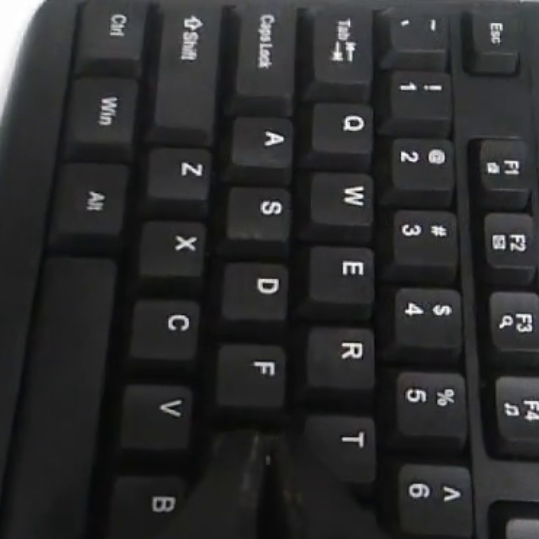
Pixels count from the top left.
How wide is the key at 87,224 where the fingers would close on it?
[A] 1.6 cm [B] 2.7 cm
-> A
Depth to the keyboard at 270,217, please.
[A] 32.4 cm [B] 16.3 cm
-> B
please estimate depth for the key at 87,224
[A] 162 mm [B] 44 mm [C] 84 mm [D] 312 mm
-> A
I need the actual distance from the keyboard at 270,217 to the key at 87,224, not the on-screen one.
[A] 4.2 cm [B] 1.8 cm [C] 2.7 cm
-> A
